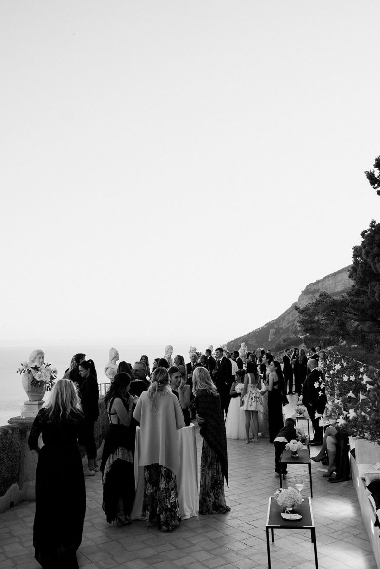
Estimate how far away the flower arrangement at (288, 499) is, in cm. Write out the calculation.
Edge pixels: (274, 498), (302, 498)
Physical size ≈ 26.5 cm
Size in pixels = 302 - 274 = 28 px
Focal length ≈ 500 px
Distance from the camera = focal length × physical size / size in pixels = 500 × 26.5 / 28 = 473.2 cm
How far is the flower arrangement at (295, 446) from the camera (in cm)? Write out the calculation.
Edge pixels: (285, 446), (303, 446)
Physical size ≈ 25.7 cm
Size in pixels = 303 - 285 = 18 px
Distance from the camera = focal length × physical size / size in pixels = 500 × 25.7 / 18 = 713.9 cm
